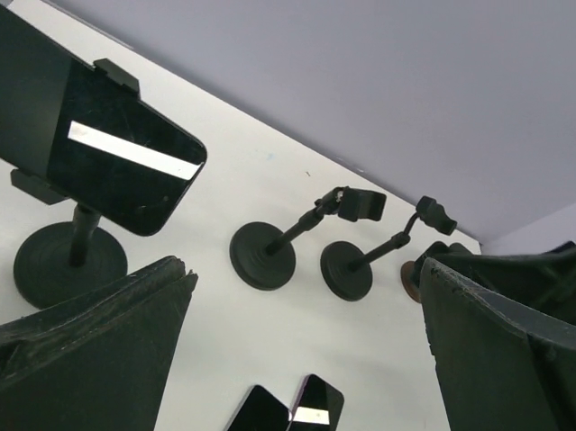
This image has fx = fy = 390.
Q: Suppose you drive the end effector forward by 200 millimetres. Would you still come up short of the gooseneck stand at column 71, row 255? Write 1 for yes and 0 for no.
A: 0
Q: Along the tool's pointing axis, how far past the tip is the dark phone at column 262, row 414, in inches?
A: Ignoring sideways offset, the dark phone at column 262, row 414 is ahead of the fingertips along the gripper's axis by 1.5 inches.
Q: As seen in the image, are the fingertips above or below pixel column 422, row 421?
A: The fingertips appear above pixel column 422, row 421 in the image.
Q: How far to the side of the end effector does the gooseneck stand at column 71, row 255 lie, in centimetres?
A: In the left-right direction, the gooseneck stand at column 71, row 255 is displaced from the claw by 25.7 centimetres to the left.
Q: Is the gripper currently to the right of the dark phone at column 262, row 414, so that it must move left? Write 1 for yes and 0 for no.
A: 1
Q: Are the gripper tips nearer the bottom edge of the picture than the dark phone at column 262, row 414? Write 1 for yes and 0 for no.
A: 0.
